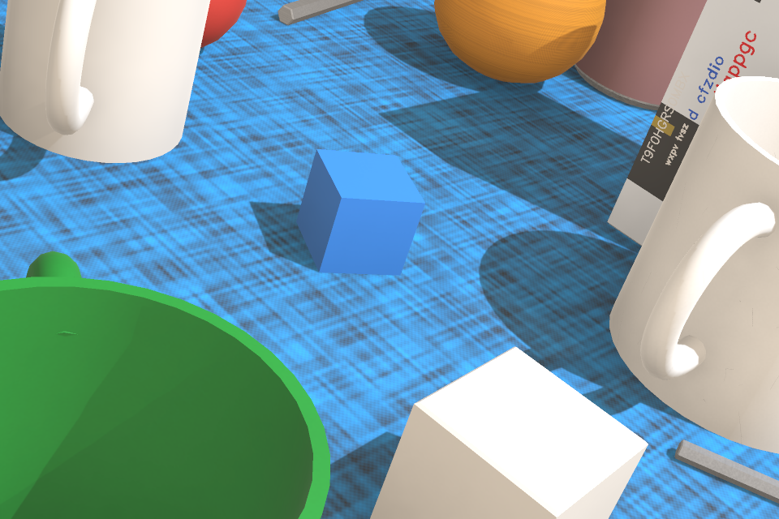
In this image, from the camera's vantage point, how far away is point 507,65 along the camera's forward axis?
53.1 cm

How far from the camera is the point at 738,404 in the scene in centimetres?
36.3

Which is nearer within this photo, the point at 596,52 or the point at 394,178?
the point at 394,178

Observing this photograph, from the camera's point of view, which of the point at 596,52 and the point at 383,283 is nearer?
the point at 383,283

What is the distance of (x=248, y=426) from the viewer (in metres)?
0.22

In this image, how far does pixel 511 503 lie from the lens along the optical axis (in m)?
0.26

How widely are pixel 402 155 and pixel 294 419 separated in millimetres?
271

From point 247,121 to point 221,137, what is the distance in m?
0.02

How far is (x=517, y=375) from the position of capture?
293 millimetres

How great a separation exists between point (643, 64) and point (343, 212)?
252 millimetres

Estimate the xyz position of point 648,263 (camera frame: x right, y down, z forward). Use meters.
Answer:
(0.085, 0.001, 0.383)

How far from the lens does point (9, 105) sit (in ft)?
1.31

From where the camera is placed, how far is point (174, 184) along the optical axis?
1.322ft

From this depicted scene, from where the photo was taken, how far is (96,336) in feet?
0.73

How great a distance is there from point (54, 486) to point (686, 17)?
16.01 inches

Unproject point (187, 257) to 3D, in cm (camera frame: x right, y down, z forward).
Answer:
(-6.4, -0.1, 36.9)
